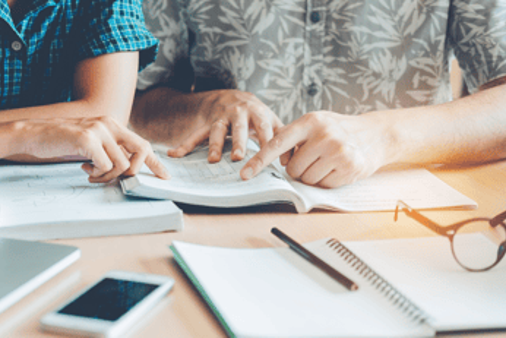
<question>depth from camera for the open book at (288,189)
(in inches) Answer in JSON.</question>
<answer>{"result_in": 31.4}</answer>
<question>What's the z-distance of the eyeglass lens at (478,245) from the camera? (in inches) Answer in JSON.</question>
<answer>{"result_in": 26.3}</answer>
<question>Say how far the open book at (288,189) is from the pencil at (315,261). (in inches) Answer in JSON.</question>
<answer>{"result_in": 6.9}</answer>
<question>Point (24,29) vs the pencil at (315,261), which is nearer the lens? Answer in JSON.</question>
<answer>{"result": "pencil at (315,261)"}</answer>
